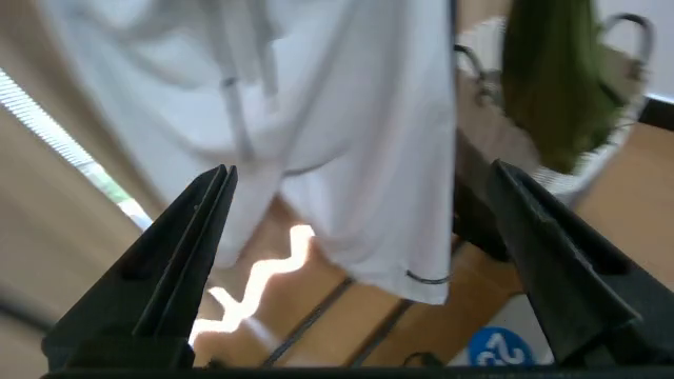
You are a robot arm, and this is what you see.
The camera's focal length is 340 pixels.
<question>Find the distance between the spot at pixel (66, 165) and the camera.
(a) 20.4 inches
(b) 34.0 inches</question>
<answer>(a)</answer>
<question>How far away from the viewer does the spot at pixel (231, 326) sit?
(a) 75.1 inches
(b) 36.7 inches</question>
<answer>(b)</answer>
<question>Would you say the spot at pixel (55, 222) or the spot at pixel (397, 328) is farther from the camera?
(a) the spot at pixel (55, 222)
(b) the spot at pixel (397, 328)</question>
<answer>(b)</answer>
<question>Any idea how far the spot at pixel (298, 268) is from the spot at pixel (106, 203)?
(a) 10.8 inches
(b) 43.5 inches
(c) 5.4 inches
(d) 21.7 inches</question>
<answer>(d)</answer>
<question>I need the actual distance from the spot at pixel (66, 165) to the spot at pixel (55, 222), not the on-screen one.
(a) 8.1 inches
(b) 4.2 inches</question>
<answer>(b)</answer>
